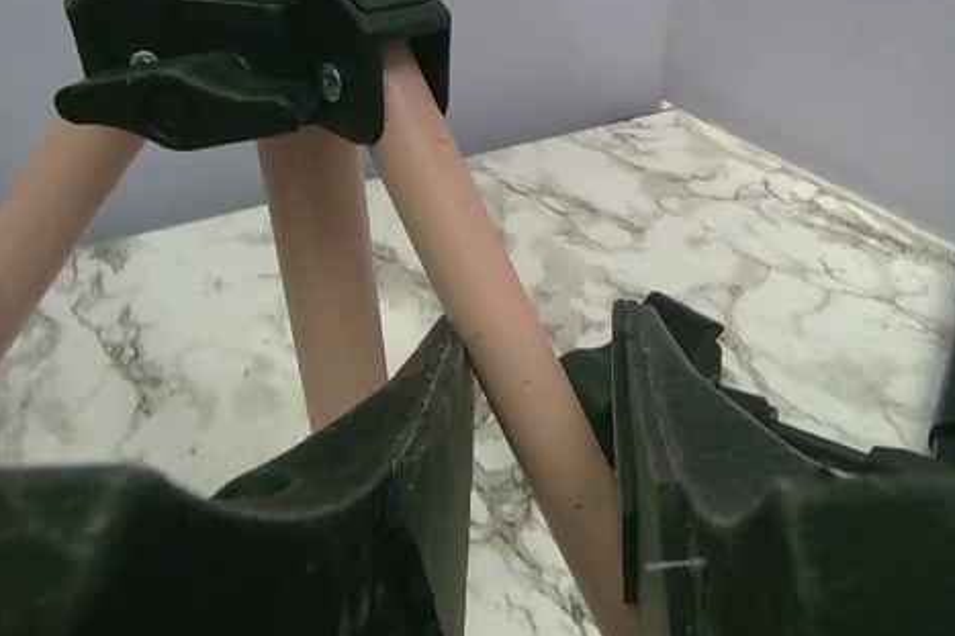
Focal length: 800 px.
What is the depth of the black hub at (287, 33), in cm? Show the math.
Physical span ≈ 6.2 cm
Edge pixels: (72, 33), (448, 33)
Span in the image = 448 - 72 = 376 px
Distance from the camera = focal length * physical span / span in the image = 800 * 6.2 / 376 = 13.2 cm
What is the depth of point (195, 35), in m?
0.132
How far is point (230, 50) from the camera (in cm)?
13.2
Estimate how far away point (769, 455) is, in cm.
7.9
